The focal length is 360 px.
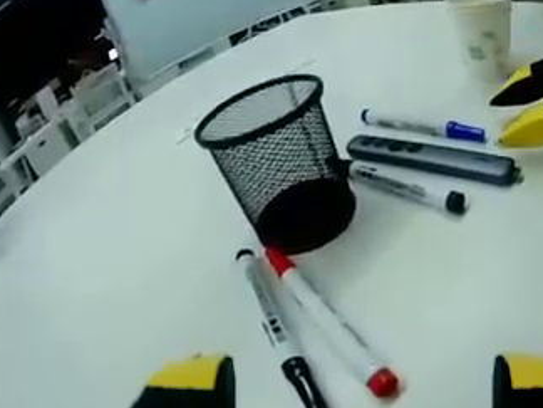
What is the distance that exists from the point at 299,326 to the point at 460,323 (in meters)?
0.092

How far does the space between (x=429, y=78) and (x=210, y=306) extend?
1.173ft

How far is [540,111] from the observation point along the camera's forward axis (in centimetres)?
18.6

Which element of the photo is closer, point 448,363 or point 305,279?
point 448,363

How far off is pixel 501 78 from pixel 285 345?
355 millimetres

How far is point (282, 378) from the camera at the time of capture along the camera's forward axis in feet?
0.585

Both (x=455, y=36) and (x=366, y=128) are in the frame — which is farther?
(x=455, y=36)

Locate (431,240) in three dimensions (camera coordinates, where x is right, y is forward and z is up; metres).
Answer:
(0.099, 0.204, -0.024)

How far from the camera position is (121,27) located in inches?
43.77

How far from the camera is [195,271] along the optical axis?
0.934 feet

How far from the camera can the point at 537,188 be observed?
191 mm

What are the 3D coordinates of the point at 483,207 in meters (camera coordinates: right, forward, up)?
(0.138, 0.203, -0.003)

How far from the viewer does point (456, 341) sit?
149mm

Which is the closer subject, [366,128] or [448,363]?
[448,363]

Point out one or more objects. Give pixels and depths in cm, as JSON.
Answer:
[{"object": "white round table", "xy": [118, 284], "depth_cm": 32.0}]

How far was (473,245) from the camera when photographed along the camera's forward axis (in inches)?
7.33

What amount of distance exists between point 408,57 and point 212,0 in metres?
1.056

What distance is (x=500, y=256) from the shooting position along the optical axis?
0.562 feet
